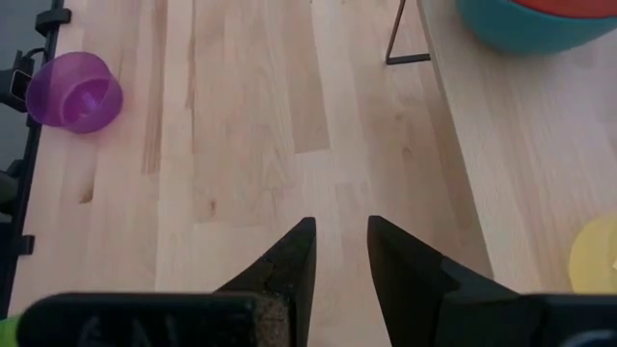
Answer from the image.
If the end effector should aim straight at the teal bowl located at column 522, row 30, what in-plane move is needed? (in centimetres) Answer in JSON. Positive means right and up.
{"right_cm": 13.7, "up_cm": 7.6}

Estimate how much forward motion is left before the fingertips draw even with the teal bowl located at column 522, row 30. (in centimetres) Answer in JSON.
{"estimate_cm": 14.2}

